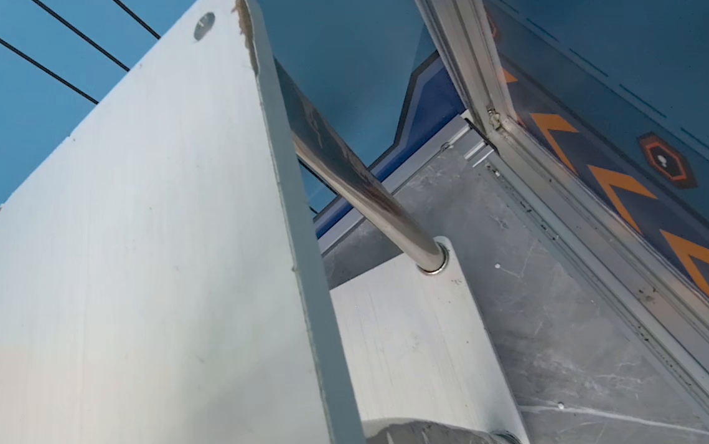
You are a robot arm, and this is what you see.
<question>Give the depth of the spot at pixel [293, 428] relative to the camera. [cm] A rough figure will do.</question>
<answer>9 cm.</answer>
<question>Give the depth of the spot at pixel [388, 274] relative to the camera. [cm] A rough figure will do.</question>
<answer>41 cm.</answer>
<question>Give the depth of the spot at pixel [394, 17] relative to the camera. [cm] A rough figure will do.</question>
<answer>42 cm.</answer>
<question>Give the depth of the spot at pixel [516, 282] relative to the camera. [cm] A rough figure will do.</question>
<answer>42 cm.</answer>
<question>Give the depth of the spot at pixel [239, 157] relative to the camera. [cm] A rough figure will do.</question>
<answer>13 cm.</answer>
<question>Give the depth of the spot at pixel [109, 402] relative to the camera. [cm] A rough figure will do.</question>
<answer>12 cm.</answer>
